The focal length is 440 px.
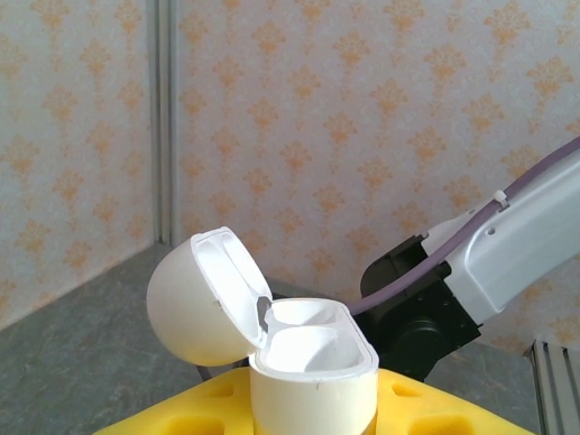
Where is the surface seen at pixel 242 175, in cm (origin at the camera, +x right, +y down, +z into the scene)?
(-8.7, -7.8, 82.8)

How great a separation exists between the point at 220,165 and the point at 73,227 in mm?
273

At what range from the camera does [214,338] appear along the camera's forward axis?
0.064 m

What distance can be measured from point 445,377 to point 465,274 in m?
0.398

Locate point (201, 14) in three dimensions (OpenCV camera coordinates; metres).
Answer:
(-0.149, -0.343, 0.756)

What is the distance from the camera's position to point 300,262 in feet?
2.755

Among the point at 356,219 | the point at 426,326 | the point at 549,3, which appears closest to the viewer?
the point at 426,326

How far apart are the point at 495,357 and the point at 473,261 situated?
0.473 metres

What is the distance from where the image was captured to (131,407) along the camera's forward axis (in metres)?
0.510

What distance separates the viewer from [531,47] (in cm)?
58.9

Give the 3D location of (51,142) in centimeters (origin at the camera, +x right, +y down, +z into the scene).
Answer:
(-34.6, -10.8, 65.4)

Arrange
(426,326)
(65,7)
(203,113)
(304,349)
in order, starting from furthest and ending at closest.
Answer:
(203,113), (65,7), (426,326), (304,349)

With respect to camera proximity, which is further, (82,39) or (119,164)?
(119,164)

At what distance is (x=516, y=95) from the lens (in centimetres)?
61.2

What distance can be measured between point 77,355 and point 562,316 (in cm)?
71.9

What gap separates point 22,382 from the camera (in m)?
0.529

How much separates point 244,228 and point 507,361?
1.681 feet

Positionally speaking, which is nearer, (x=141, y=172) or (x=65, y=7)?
(x=65, y=7)

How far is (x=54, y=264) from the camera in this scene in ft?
2.323

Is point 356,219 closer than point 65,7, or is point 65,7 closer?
point 65,7

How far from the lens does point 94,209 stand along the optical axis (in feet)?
2.496

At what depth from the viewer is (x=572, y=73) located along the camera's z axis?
1.898 feet
